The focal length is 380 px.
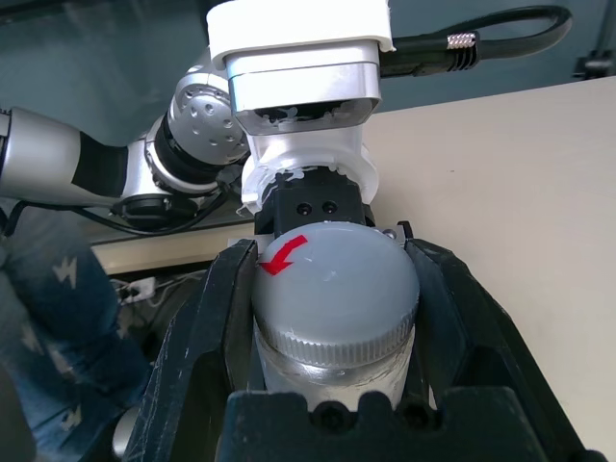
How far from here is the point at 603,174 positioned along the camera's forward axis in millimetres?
403

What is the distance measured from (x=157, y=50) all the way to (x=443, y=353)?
3.749ft

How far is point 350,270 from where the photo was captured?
0.385 feet

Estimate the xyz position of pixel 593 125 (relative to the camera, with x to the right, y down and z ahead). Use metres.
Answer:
(0.373, -0.135, 0.480)

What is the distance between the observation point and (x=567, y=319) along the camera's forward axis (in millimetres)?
281

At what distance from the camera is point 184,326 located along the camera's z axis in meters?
0.084

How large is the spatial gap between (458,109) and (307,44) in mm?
527

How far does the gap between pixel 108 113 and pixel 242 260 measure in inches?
48.06

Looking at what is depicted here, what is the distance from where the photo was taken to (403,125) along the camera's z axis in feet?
1.867

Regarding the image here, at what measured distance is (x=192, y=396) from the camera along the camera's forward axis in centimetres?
7.1

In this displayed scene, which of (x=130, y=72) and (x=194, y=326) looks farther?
(x=130, y=72)

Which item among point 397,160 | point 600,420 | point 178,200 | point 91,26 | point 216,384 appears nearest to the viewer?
point 216,384

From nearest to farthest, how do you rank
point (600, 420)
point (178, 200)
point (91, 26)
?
point (600, 420)
point (178, 200)
point (91, 26)

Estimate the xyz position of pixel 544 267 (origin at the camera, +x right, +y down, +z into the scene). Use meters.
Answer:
(0.208, 0.031, 0.323)

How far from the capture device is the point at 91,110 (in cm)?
112.6

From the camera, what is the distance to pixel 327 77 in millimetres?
132

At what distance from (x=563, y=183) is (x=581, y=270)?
0.432 ft

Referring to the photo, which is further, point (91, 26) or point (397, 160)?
point (91, 26)

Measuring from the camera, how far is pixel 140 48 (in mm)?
1016

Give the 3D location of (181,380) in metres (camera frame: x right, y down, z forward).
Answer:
(-0.023, 0.028, 0.071)

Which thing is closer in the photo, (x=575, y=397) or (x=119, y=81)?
(x=575, y=397)

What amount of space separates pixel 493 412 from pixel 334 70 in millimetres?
112

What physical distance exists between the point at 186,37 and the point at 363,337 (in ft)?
3.584
